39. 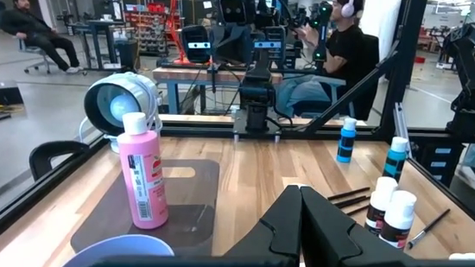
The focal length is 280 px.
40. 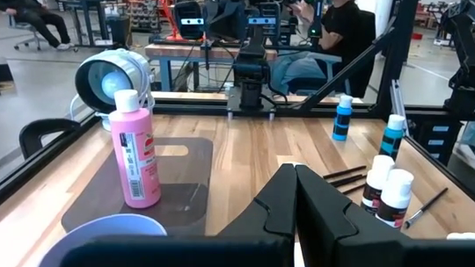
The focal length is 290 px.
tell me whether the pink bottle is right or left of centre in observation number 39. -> left
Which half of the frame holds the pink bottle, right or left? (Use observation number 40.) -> left
